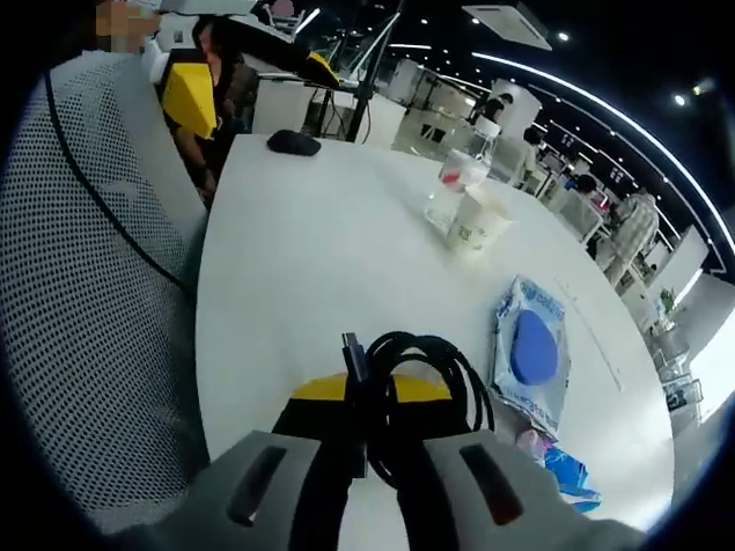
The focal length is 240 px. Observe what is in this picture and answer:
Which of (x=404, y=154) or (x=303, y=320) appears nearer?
(x=303, y=320)

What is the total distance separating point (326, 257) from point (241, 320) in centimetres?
10.5

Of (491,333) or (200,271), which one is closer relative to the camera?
(200,271)

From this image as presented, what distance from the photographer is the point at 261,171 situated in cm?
31.1

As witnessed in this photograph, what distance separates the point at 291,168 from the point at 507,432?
0.43 meters

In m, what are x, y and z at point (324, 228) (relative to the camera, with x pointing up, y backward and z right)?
(0.052, -0.267, -0.048)

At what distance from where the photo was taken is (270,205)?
266 millimetres

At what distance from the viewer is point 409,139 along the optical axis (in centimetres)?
393.7

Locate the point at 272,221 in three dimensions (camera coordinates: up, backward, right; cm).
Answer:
(5.8, -24.8, -10.4)

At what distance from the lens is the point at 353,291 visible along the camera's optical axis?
0.722 feet

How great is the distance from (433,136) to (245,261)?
5.43m

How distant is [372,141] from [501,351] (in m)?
1.99

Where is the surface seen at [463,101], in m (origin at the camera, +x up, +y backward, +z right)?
(4.221, -4.473, 2.319)

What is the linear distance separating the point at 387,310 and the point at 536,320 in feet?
0.66

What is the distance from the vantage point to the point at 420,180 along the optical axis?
0.47 meters

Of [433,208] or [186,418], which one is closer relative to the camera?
[186,418]

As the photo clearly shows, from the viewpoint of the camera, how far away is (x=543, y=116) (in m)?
3.71

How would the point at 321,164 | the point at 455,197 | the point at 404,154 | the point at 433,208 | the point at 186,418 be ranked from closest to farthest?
the point at 186,418 < the point at 455,197 < the point at 433,208 < the point at 321,164 < the point at 404,154

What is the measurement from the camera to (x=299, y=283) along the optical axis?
20.6 centimetres

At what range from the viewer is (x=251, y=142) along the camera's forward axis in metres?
0.37

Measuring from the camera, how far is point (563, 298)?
34.9 cm

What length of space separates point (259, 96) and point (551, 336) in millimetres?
1919

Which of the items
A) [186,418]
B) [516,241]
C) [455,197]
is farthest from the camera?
[516,241]
